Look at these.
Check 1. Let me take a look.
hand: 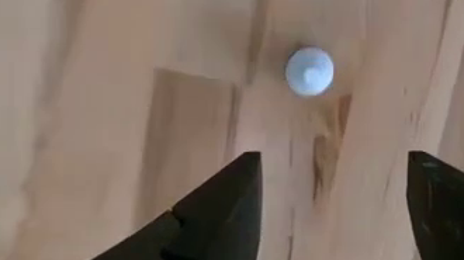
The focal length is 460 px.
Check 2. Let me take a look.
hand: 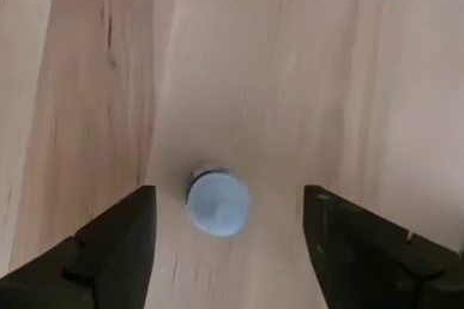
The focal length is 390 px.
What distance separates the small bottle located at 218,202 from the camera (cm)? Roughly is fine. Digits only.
10
